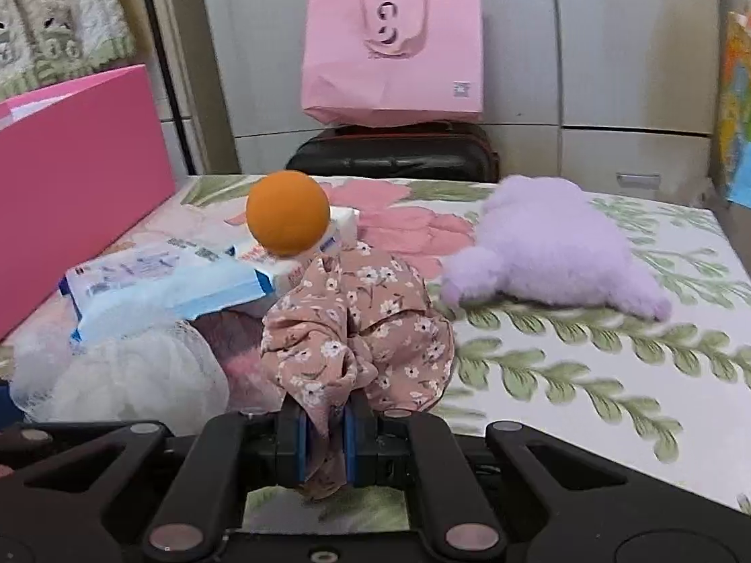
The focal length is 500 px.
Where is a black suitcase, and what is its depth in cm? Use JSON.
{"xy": [432, 150], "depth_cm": 77.7}
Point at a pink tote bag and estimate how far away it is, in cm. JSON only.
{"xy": [394, 48], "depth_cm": 76.9}
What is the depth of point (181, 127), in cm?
85.8
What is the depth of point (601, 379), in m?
0.170
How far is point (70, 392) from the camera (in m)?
0.138
